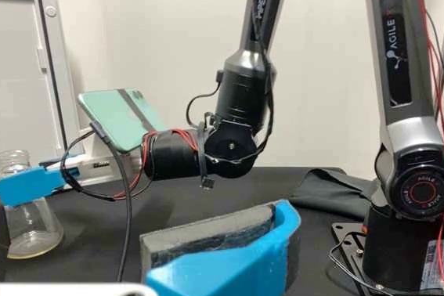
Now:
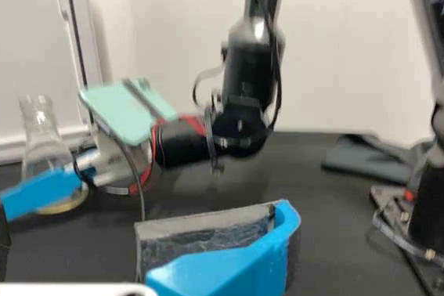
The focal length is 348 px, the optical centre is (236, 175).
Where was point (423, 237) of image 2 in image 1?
[374, 270]
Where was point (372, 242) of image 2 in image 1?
[330, 276]
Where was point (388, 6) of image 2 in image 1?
[344, 55]
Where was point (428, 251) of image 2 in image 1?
[378, 284]
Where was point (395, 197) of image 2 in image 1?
[352, 233]
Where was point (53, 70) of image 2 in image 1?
[32, 117]
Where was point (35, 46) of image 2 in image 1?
[15, 95]
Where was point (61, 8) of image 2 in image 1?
[40, 62]
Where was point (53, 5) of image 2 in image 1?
[33, 57]
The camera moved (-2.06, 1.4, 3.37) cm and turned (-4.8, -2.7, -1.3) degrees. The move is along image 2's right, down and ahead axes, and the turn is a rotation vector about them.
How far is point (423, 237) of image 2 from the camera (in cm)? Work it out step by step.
In image 1: (374, 270)
Lens distortion: small
With the camera's turn undone = (374, 270) rotated by (4.8, 2.7, 1.3) degrees = (389, 244)
Disparity in x = 389 - 423 = -34 px
Pixels from centre = 389 - 236 = 153 px
Depth = (focal length * move right - pixels from centre * move ahead) / disparity = (348 * (-2.06) - 153 * 3.37) / (-34) = (-716.88 - 515.61) / (-34) = -1232.49 / (-34) = 36.2 cm
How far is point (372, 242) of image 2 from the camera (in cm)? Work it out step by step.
In image 1: (330, 276)
Lens distortion: small
With the camera's turn undone = (330, 276) rotated by (4.8, 2.7, 1.3) degrees = (344, 248)
Disparity in x = 344 - 372 = -28 px
Pixels from centre = 344 - 236 = 108 px
Depth = (focal length * move right - pixels from centre * move ahead) / disparity = (348 * (-2.06) - 108 * 3.37) / (-28) = (-716.88 - 363.96) / (-28) = -1080.84 / (-28) = 38.6 cm
